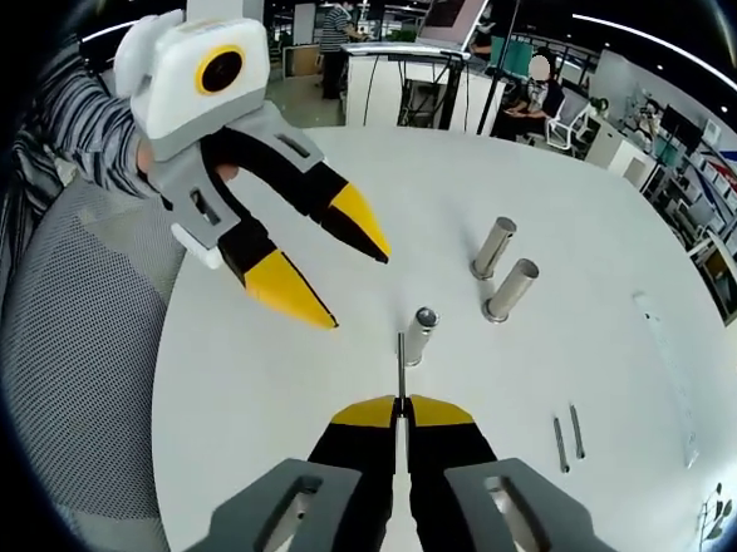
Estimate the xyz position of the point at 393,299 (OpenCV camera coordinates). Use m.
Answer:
(0.021, 0.020, 0.223)

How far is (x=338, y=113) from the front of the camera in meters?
2.44

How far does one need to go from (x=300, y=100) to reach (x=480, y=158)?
10.874 feet

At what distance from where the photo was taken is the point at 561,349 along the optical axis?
193mm

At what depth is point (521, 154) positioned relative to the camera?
452 mm

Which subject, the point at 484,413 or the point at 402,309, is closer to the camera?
the point at 484,413

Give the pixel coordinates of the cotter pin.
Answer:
(401,365)

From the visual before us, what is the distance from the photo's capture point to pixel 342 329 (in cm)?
20.4

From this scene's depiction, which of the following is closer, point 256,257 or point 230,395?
point 256,257

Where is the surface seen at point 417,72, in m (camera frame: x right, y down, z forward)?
(0.312, -1.440, 1.441)

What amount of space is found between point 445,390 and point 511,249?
0.601 ft

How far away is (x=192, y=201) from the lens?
10.6 centimetres

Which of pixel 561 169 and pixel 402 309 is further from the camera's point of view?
pixel 561 169

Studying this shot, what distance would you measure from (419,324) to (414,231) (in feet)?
0.51

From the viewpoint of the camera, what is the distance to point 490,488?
1.79 inches

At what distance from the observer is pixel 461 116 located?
1.65 meters

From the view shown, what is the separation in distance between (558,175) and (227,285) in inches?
23.72

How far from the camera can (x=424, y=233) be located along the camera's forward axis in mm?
274
